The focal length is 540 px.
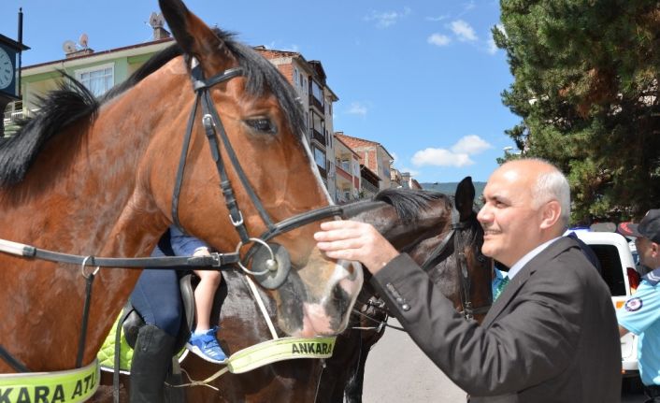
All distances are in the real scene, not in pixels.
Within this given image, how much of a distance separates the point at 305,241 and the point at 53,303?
2.96ft

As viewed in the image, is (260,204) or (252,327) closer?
(260,204)

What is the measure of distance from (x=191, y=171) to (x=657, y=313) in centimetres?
296

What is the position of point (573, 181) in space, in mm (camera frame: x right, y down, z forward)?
(5829, -470, 12891)

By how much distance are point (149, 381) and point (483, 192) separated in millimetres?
1860

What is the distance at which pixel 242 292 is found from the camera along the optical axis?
128 inches

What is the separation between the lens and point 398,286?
5.03 ft

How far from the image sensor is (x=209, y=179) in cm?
182

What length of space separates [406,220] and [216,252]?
2.67 m

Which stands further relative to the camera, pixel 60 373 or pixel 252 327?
pixel 252 327

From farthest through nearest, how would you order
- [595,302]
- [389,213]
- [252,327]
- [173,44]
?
1. [389,213]
2. [252,327]
3. [173,44]
4. [595,302]

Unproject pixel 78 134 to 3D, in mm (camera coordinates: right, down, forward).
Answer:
(-935, -251, 2006)

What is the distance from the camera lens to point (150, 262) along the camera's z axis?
1880mm

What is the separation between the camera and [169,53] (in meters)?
2.08

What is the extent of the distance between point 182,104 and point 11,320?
0.94 meters

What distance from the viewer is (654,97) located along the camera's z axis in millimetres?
12055

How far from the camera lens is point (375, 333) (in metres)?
4.61

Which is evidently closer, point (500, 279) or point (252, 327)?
point (252, 327)

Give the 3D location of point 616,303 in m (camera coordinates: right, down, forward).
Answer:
(3.47, 1.24, 6.53)

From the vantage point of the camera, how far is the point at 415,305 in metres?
1.50

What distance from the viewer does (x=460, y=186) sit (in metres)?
4.22

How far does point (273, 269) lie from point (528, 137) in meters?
15.9

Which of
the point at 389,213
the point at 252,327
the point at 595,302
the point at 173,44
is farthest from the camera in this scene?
the point at 389,213
